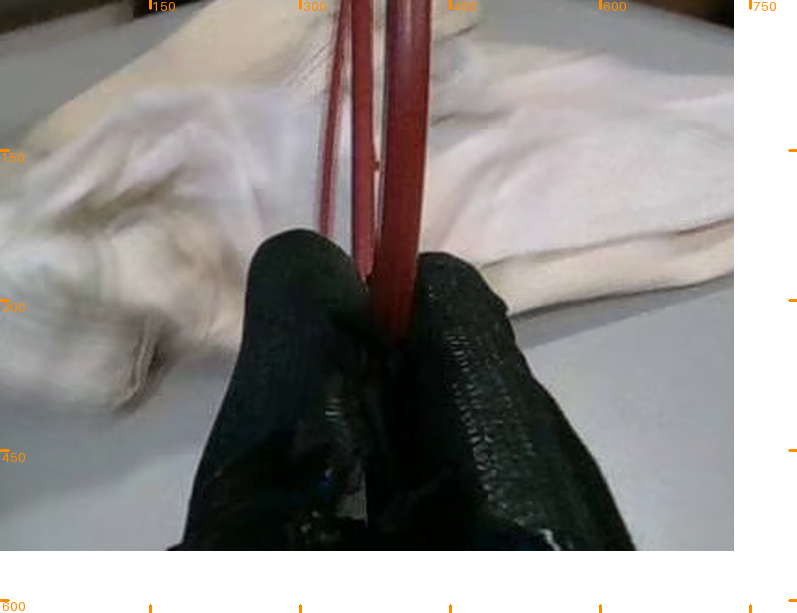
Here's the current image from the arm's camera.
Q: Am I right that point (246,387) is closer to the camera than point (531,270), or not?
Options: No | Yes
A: Yes
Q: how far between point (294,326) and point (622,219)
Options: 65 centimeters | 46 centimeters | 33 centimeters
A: 33 centimeters
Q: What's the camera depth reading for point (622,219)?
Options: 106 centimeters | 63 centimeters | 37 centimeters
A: 37 centimeters
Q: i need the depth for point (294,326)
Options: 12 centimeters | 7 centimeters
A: 7 centimeters
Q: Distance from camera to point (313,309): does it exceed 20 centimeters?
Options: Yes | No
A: No
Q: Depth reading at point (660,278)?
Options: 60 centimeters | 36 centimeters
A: 36 centimeters
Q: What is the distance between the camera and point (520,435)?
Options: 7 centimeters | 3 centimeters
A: 7 centimeters
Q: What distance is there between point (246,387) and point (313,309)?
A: 1 centimeter
